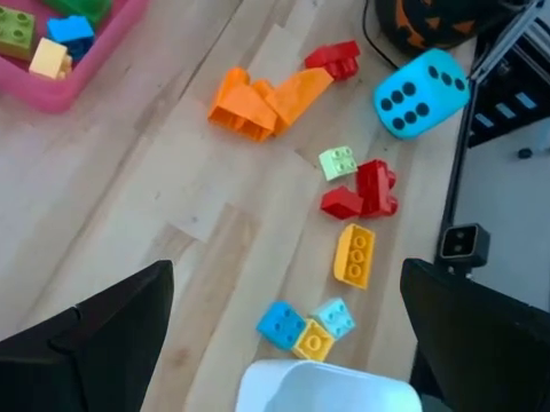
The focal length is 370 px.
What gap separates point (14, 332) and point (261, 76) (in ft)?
1.114

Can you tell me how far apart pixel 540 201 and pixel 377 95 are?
2250mm

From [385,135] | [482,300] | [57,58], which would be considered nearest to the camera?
[482,300]

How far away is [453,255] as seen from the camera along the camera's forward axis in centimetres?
45.6

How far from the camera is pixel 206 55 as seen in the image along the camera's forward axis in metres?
0.394

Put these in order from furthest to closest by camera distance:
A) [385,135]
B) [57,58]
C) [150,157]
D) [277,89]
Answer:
[385,135] → [277,89] → [150,157] → [57,58]

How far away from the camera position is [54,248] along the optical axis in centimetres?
28.4

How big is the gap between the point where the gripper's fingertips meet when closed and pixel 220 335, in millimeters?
246

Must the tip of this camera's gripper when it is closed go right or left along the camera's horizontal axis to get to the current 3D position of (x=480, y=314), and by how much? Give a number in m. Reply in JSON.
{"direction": "right", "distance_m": 0.037}

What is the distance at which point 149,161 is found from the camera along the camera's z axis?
33.7cm

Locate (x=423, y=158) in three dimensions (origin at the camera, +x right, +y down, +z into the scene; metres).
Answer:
(0.201, -0.065, 0.516)

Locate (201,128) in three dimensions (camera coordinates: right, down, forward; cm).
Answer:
(-7.5, -7.7, 37.0)

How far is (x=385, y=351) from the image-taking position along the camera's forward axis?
0.409m

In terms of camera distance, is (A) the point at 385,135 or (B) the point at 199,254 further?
(A) the point at 385,135

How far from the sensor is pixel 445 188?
20.58 inches

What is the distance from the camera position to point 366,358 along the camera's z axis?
0.395 metres

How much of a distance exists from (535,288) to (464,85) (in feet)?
6.552

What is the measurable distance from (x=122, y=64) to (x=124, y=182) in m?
0.118

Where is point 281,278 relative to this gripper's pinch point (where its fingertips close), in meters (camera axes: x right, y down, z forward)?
(0.001, 0.053, 0.262)

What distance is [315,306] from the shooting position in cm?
38.2

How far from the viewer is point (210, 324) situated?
1.075 feet

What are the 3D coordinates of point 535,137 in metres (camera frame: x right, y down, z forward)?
(1.613, -0.423, 2.369)

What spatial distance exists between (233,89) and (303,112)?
0.104 meters

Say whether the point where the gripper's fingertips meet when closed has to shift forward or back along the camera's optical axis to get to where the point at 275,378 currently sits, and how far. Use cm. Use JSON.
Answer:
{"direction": "forward", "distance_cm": 16.5}

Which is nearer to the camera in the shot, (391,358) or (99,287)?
(99,287)

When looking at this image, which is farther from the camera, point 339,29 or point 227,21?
point 339,29

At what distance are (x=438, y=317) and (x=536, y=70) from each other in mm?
792
